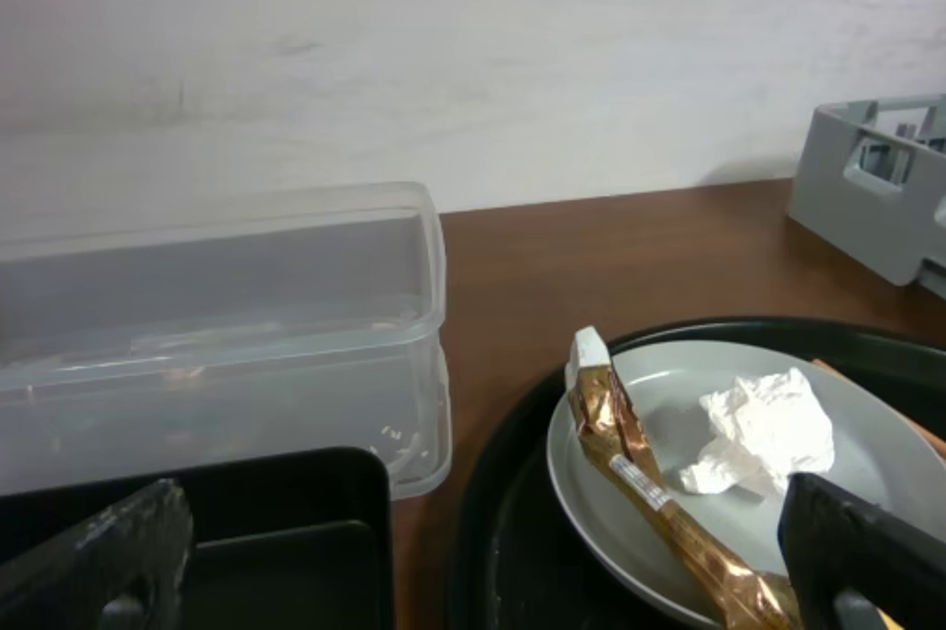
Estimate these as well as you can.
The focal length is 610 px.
Operator: To put the round black tray @ 530,582 where the plate @ 890,470 is, should it go right or left in the photo?
[1] right
[2] left
Robot: 1
Operator: Looking at the frame, which way is the round black tray @ 530,582 from the plate @ 890,470, up or down?
[1] down
[2] up
Robot: 1
